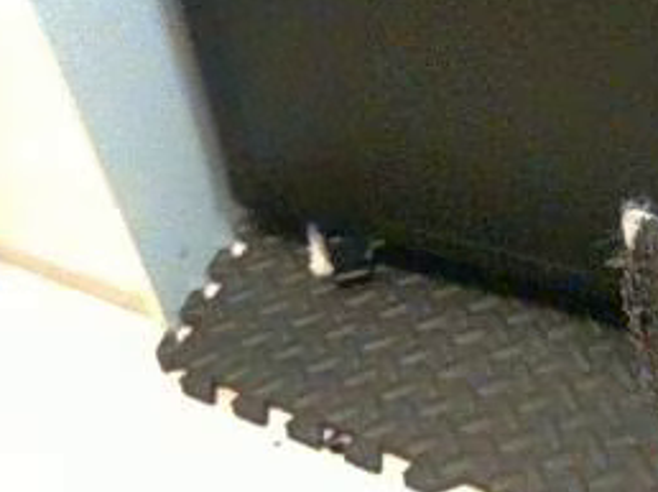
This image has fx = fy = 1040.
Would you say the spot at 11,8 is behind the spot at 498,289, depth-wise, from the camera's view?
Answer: no
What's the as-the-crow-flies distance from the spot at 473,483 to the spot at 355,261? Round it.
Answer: 22 centimetres
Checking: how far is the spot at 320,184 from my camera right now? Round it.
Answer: 89 centimetres
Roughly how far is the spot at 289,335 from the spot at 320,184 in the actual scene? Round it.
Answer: 15 centimetres
